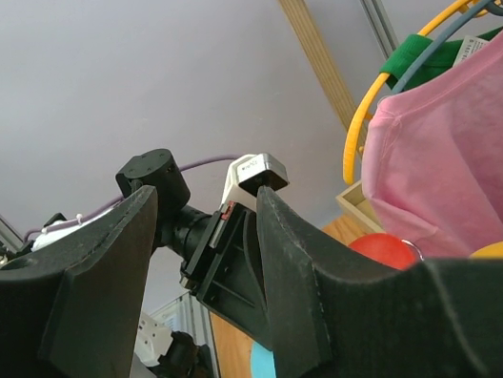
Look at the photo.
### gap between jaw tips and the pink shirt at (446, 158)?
0.276 m

